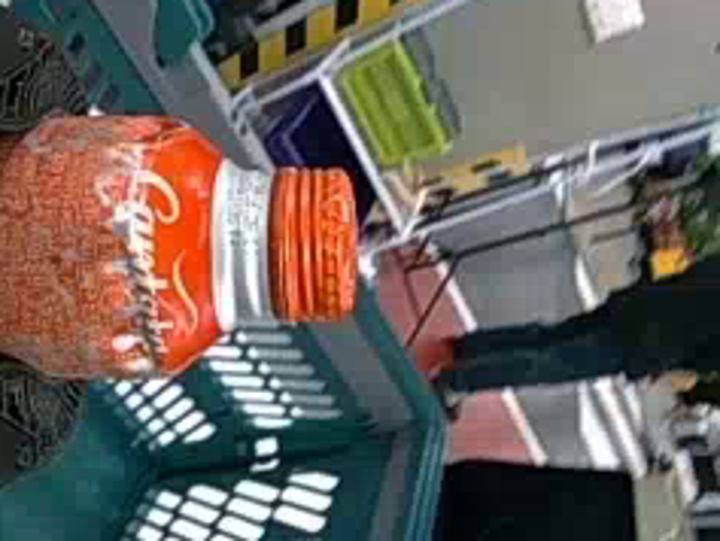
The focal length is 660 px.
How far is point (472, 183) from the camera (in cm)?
213.5
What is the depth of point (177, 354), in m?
0.140
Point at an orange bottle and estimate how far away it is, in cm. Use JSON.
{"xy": [71, 247], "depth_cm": 13.0}
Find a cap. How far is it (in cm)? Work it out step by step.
Position in the image: (311, 202)
Opposite edges: (314, 171), (314, 320)
Size in the image = 320 - 171 = 149 px
Actual size ≈ 3.3 cm
Distance from the camera = focal length · actual size / size in the image = 660 · 3.3 / 149 = 14.6 cm
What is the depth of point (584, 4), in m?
1.788
